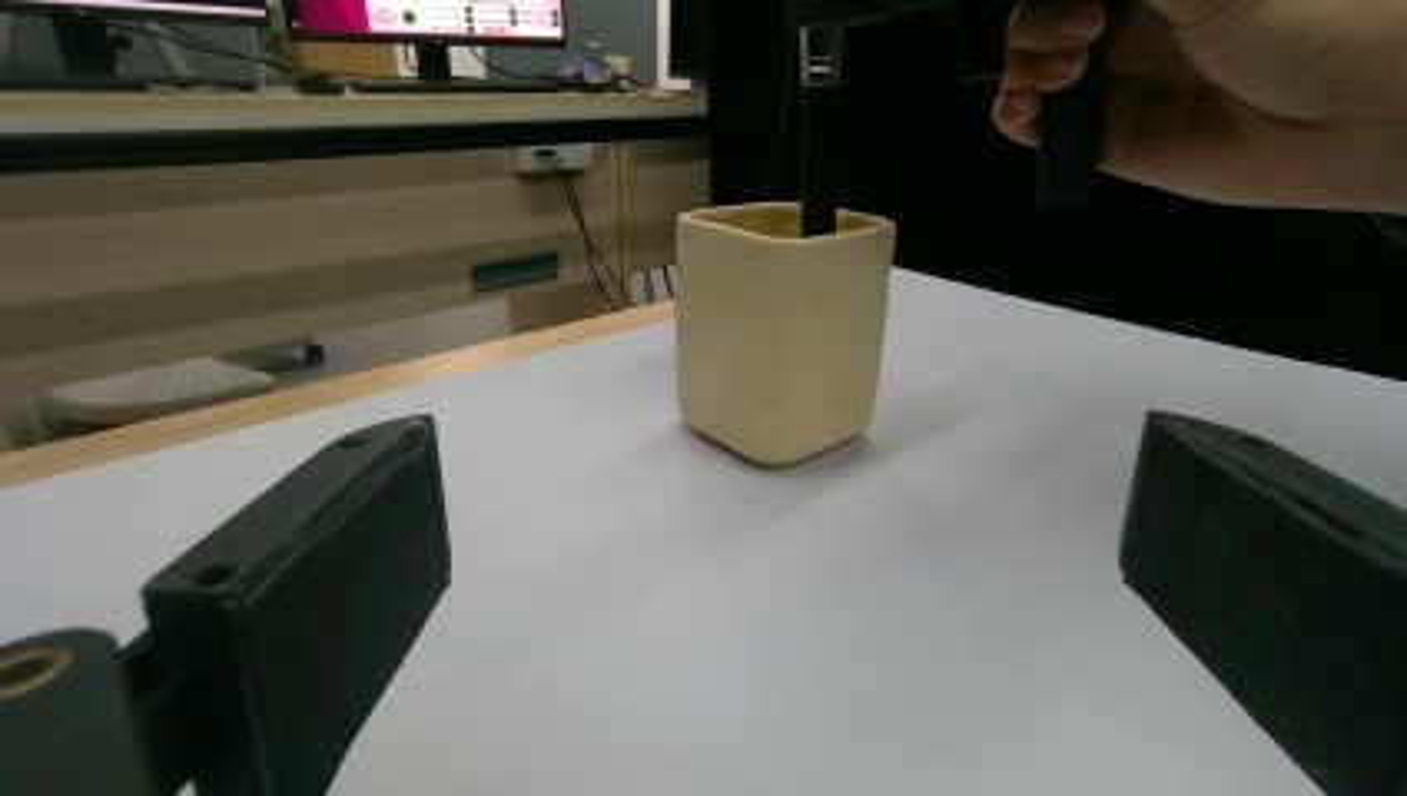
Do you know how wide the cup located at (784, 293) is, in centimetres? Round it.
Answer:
approximately 10 cm
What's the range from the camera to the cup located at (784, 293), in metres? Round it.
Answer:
approximately 0.30 m
